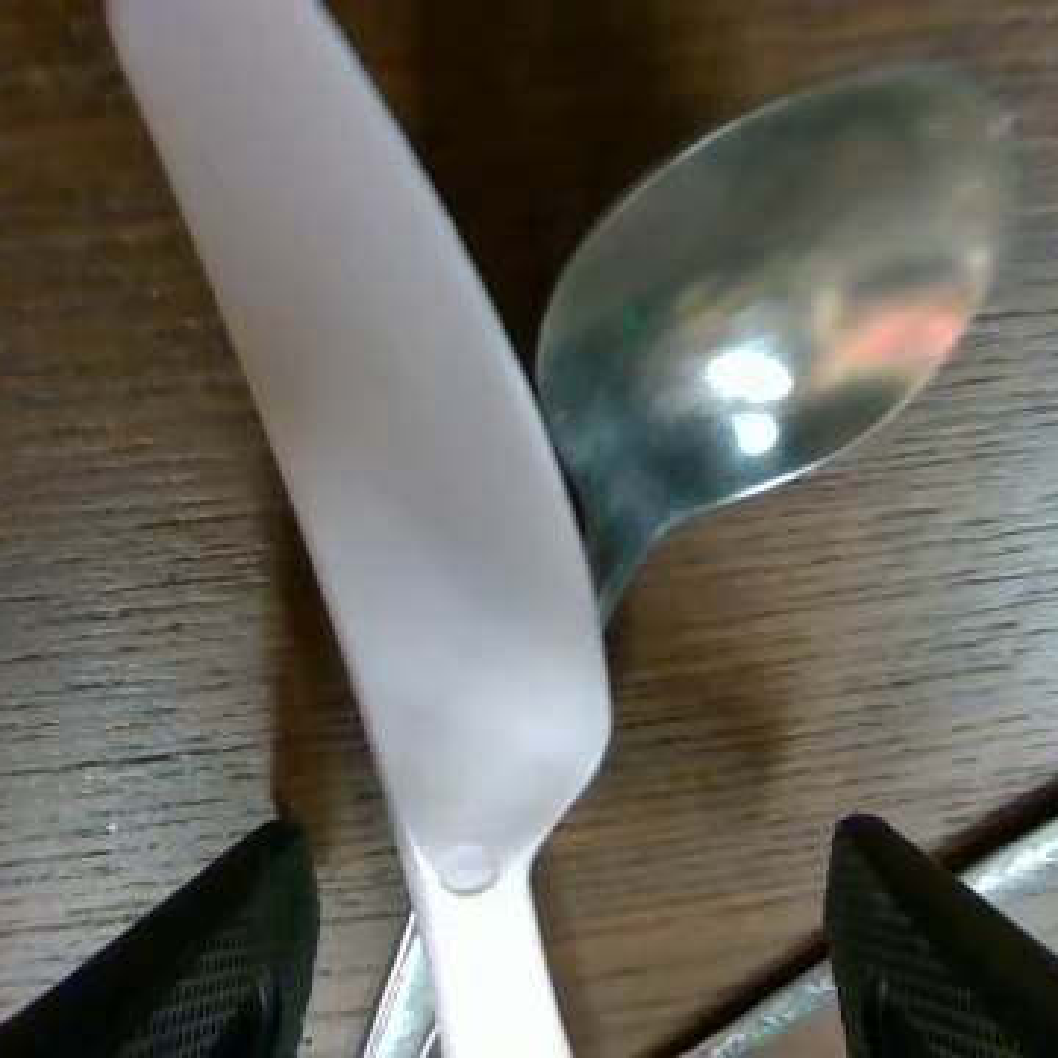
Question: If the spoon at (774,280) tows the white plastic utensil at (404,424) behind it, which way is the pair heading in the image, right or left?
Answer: right

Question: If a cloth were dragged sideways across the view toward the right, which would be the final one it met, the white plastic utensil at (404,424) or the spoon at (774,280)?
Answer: the spoon

